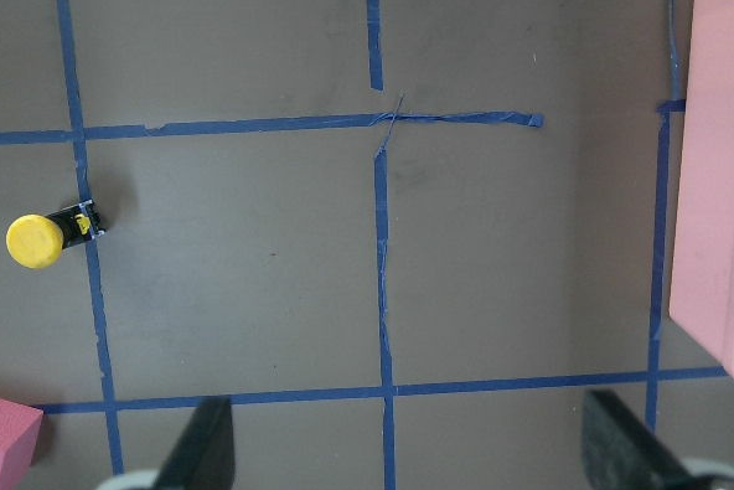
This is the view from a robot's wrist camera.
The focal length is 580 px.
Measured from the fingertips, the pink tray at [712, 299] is 37cm away.
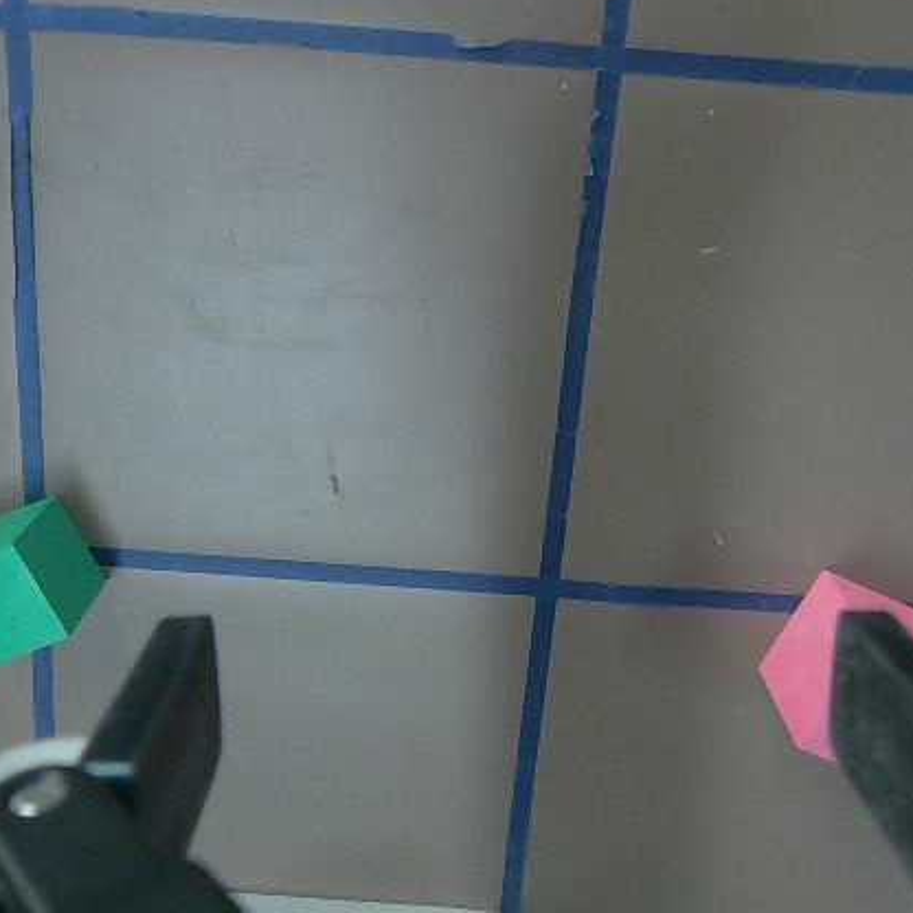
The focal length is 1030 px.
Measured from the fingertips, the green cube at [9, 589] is 34cm away.
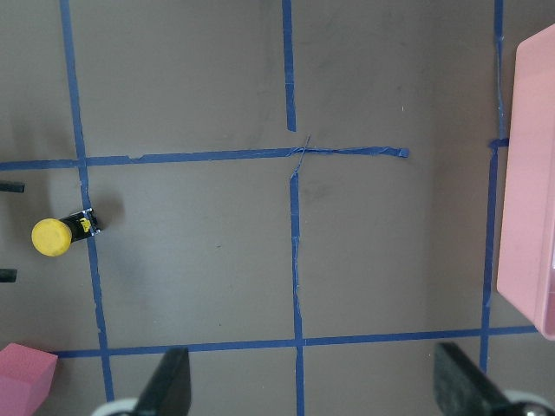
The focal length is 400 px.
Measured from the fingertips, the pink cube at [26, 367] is 45cm away.
